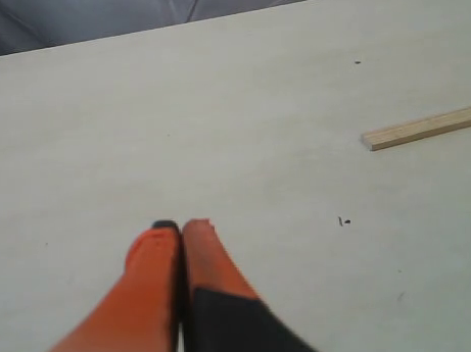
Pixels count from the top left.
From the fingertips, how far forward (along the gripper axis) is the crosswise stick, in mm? 292 millimetres.
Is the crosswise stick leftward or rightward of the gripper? Right.
